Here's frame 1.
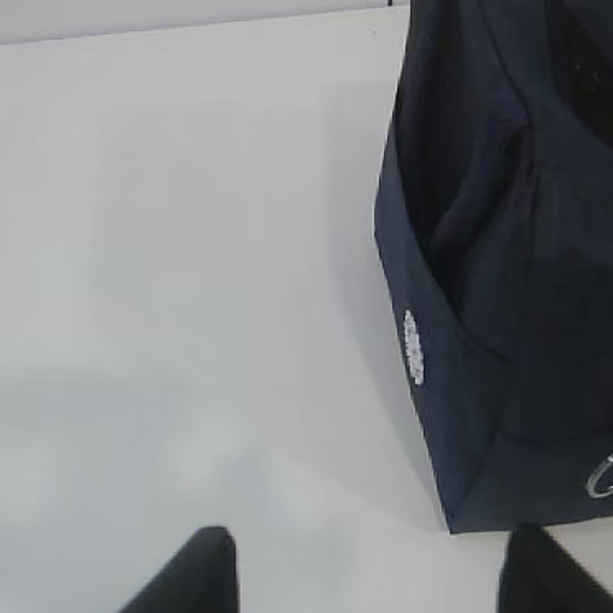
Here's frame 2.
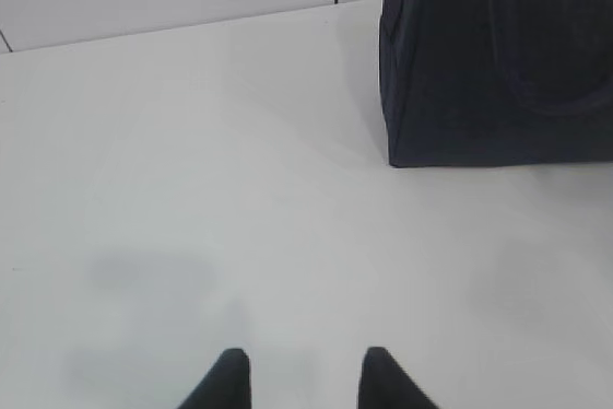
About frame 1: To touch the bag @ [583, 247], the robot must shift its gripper 7 cm right, 2 cm up and 14 cm forward.
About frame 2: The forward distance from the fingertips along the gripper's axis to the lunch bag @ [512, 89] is 22 cm.
